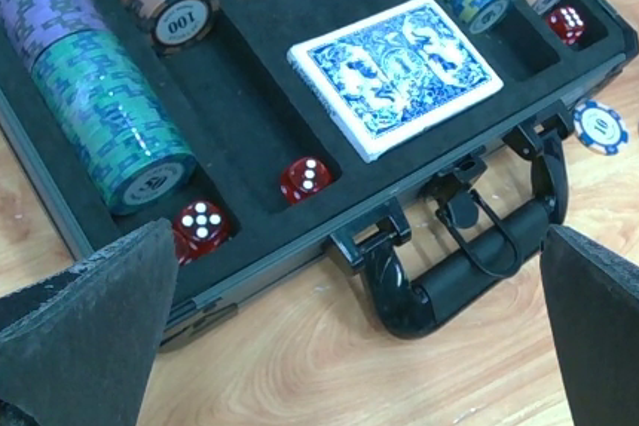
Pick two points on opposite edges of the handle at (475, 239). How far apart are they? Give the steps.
Real span ≈ 5.9 cm
Edges: (439, 177), (499, 280)
Apparent span = sqrt((499 - 439)^2 + (280 - 177)^2) = 119 px
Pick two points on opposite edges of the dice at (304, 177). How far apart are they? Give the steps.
Real span ≈ 2.1 cm
Edges: (281, 189), (325, 167)
Apparent span = sqrt((325 - 281)^2 + (189 - 167)^2) = 49 px
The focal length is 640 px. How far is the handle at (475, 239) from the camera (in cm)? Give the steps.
Depth = focal length * real span / apparent span = 640 * 5.9 / 119 = 31.7 cm
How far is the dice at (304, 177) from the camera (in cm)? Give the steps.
Depth = focal length * real span / apparent span = 640 * 2.1 / 49 = 27.4 cm
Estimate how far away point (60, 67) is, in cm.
25.5
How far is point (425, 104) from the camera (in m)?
0.304
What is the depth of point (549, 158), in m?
0.339
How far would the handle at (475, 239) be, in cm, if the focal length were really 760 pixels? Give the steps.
Depth = focal length * real span / apparent span = 760 * 5.9 / 119 = 37.7 cm
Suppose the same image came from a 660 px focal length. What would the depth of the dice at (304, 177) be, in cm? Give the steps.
Depth = focal length * real span / apparent span = 660 * 2.1 / 49 = 28.3 cm
